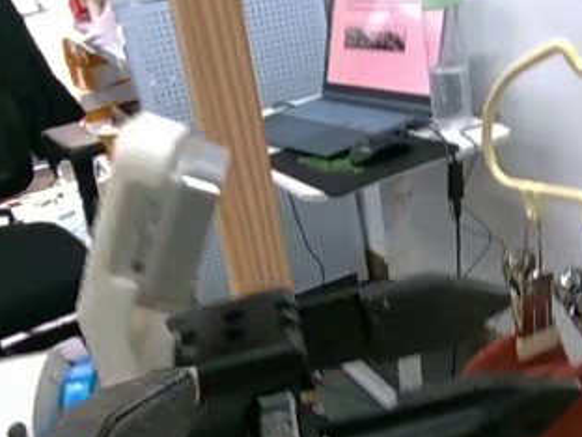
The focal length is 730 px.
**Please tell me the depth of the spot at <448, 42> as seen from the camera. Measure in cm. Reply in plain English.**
The depth of the spot at <448, 42> is 142.8 cm.

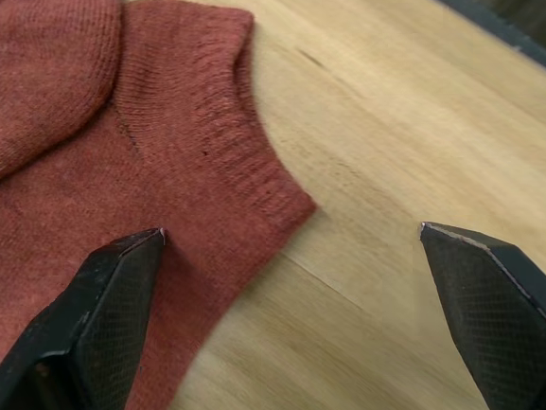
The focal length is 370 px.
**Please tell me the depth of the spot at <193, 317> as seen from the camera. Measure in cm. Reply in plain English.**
The depth of the spot at <193, 317> is 10.3 cm.

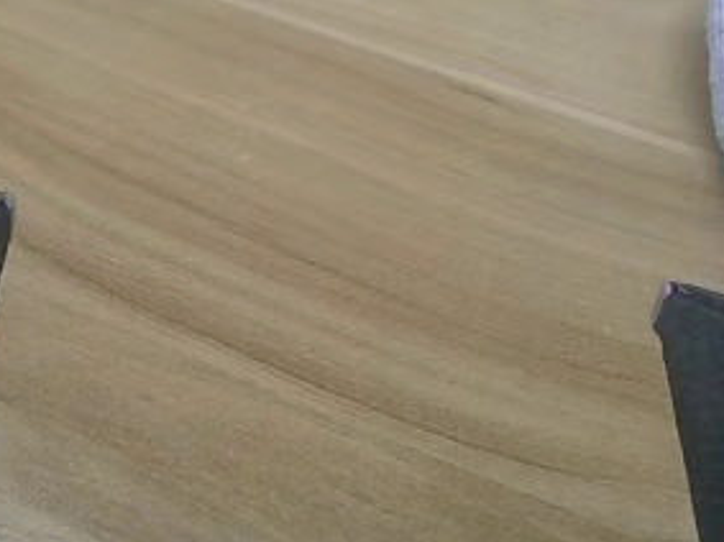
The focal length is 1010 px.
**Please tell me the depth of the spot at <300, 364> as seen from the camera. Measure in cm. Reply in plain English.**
The depth of the spot at <300, 364> is 20.4 cm.

